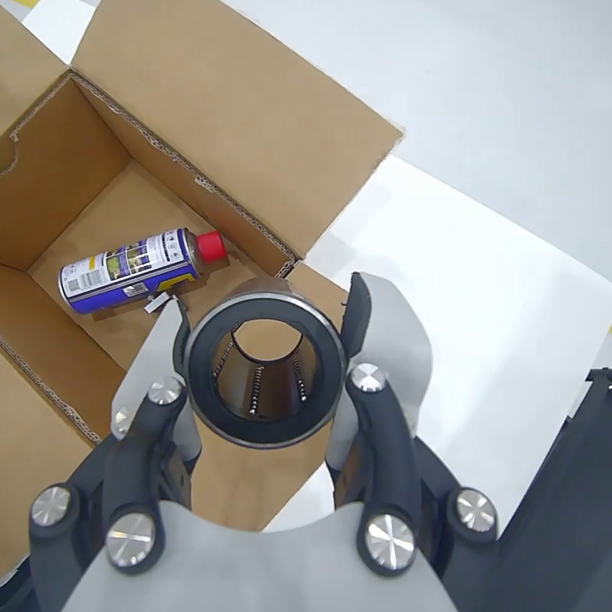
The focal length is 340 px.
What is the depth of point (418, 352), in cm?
8.7
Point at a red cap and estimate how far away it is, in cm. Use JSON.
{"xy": [212, 249], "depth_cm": 40.4}
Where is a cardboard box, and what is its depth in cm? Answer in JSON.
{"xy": [16, 165], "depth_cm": 34.4}
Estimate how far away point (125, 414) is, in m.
0.085
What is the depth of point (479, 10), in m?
1.258
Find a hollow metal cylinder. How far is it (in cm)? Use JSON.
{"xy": [240, 382], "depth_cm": 11.9}
